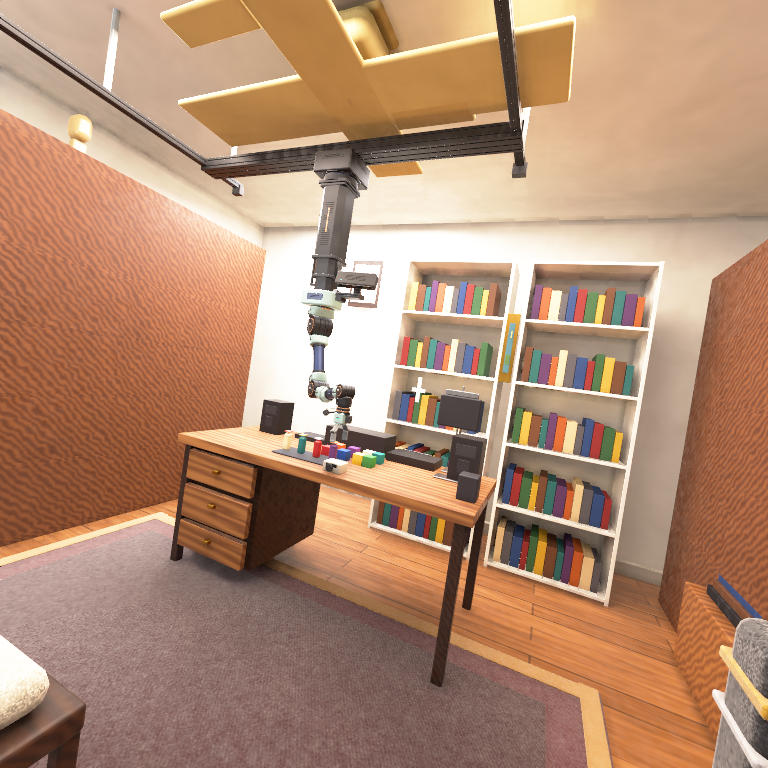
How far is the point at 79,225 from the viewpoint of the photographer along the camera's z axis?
225.5cm

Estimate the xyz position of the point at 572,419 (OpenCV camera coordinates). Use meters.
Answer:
(1.438, 0.271, 2.901)

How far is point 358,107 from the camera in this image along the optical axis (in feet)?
5.962

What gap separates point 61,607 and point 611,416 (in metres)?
3.397

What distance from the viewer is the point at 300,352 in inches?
172.46

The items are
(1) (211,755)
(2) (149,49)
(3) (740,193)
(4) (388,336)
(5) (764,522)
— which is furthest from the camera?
(4) (388,336)

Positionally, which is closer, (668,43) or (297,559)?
(668,43)

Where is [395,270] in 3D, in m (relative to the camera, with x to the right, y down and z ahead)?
(0.120, -1.180, 3.952)

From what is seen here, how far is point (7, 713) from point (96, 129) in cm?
372.5

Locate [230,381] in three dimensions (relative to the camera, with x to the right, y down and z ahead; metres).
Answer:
(-1.413, -0.023, 3.499)

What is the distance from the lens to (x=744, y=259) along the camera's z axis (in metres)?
2.160

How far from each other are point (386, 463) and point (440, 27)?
2.129m

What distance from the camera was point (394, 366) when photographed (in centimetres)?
310.9

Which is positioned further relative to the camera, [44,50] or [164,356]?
[164,356]

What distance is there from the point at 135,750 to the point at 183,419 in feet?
7.494

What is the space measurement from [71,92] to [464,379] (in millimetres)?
3463

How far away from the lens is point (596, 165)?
251.2 centimetres

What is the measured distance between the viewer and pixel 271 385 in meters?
4.526

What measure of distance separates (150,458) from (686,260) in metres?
4.420

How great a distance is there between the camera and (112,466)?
103.74 inches

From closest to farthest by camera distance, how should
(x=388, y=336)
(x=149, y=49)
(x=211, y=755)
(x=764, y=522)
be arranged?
(x=211, y=755), (x=764, y=522), (x=149, y=49), (x=388, y=336)

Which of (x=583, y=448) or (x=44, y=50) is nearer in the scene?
(x=44, y=50)

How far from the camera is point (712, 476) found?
2.130 metres
